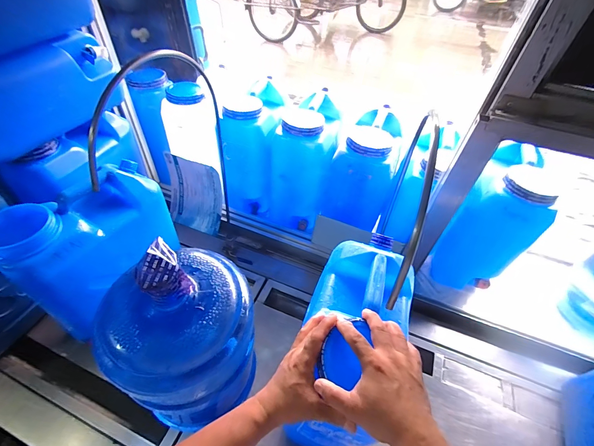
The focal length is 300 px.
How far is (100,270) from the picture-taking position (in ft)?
2.04

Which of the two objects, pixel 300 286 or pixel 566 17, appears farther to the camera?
pixel 300 286

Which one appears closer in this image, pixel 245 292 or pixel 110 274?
pixel 245 292

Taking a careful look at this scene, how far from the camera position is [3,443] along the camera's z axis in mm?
994

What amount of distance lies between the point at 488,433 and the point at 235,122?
41.80 inches

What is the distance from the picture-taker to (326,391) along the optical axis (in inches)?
14.26

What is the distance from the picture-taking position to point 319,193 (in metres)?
0.98

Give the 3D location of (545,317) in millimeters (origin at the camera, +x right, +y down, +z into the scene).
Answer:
(889, 340, 1095)

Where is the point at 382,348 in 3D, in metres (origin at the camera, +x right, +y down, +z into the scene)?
(0.107, 0.159, 0.381)

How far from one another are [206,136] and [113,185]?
45.3cm

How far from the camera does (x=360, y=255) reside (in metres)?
0.54

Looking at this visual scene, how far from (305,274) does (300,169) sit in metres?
0.35

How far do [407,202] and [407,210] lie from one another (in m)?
0.03

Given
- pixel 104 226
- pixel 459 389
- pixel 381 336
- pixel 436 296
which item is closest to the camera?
pixel 381 336

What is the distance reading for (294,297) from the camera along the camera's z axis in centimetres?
97.0

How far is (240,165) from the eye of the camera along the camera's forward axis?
3.389 ft

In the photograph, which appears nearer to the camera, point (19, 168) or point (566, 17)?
point (566, 17)

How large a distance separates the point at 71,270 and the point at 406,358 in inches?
24.28

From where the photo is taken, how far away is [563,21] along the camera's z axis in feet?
1.41

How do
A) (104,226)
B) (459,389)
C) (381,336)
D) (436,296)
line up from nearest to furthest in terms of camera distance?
(381,336) → (104,226) → (459,389) → (436,296)

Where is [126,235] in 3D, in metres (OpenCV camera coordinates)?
(-0.379, 0.026, 0.656)

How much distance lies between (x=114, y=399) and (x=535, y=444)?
41.03 inches

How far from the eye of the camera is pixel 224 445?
353 millimetres
